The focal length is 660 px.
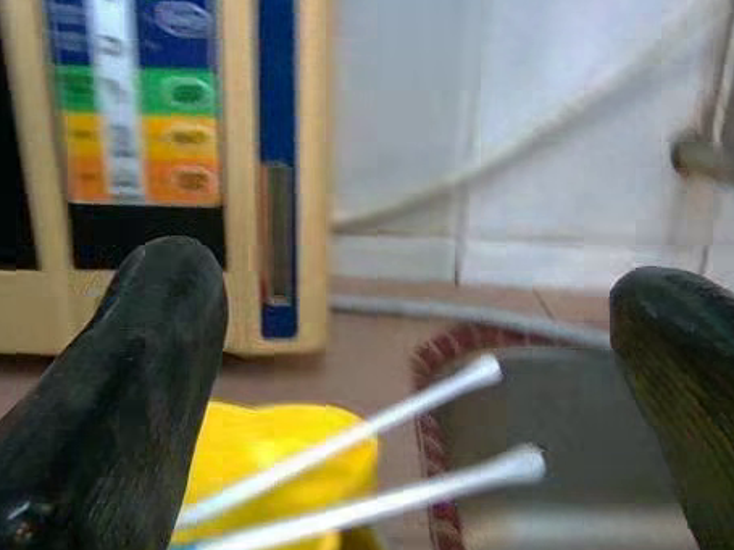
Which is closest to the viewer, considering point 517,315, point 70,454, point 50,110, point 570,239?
point 70,454

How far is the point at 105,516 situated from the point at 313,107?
0.801ft

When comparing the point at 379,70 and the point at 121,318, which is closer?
the point at 121,318

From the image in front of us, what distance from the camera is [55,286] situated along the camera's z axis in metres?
0.30

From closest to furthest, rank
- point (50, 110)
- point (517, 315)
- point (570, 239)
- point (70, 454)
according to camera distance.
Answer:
point (70, 454) < point (50, 110) < point (517, 315) < point (570, 239)

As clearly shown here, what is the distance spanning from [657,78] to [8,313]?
419 millimetres

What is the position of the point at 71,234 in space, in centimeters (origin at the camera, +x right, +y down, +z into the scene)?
(-13.2, -1.8, 29.4)

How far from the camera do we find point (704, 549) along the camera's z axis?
79 mm

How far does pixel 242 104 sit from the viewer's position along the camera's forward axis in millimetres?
281

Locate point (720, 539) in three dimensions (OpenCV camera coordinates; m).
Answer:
(0.042, 0.031, 0.076)

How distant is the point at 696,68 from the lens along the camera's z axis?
1.435ft

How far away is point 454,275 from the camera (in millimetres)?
485

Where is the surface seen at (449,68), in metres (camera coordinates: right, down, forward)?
(0.055, -0.139, 0.437)

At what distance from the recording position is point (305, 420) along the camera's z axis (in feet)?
0.70

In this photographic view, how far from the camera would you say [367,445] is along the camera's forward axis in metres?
0.20

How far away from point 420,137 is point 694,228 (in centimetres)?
21.7

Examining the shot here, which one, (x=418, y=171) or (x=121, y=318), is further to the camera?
(x=418, y=171)

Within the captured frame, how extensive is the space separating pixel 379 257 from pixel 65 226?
236 mm

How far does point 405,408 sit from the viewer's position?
0.21m

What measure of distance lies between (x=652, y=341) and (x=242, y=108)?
0.23 metres

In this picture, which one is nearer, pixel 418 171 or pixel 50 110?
pixel 50 110

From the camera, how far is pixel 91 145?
0.28 metres

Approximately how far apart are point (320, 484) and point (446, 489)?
48mm
